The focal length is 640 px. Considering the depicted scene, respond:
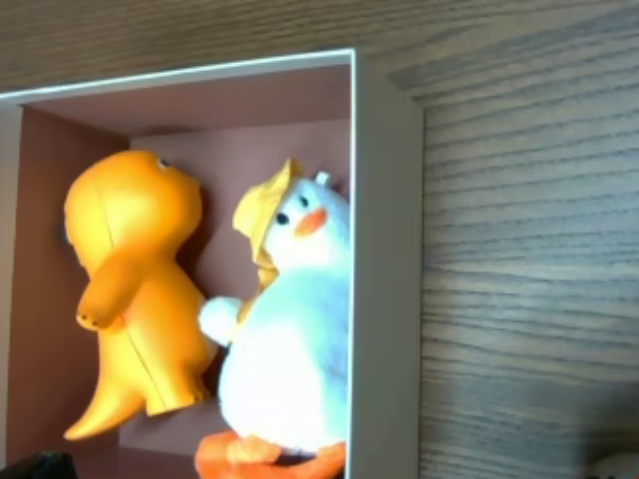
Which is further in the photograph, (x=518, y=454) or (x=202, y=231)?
(x=202, y=231)

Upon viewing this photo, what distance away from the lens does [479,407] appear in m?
0.30

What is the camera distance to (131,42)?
408mm

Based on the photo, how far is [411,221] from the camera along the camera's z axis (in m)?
0.30

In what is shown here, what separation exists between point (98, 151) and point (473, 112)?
21.0cm

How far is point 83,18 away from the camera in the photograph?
428mm

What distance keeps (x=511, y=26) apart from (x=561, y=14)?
0.02 m

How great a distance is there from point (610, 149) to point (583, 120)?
0.061 feet

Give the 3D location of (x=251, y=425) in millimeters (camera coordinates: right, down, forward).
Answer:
(-28, 79, 269)

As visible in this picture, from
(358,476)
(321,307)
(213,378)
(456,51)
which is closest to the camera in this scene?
(358,476)

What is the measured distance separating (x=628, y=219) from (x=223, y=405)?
7.73 inches

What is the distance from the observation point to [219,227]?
1.203 ft

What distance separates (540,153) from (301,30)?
0.490 ft

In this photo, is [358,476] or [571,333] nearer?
[358,476]

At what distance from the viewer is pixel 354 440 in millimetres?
228

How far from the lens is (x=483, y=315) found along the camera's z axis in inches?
11.75

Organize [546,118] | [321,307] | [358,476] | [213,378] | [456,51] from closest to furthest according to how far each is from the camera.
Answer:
[358,476] → [321,307] → [546,118] → [456,51] → [213,378]

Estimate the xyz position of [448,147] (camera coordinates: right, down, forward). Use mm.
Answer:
(65, -46, 313)

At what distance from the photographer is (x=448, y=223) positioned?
0.31 meters

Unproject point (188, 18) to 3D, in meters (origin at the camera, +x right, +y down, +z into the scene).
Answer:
(-0.077, -0.132, 0.390)

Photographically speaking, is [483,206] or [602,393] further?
[483,206]

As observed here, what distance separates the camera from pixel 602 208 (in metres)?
0.28

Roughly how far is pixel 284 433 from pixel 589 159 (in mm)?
183
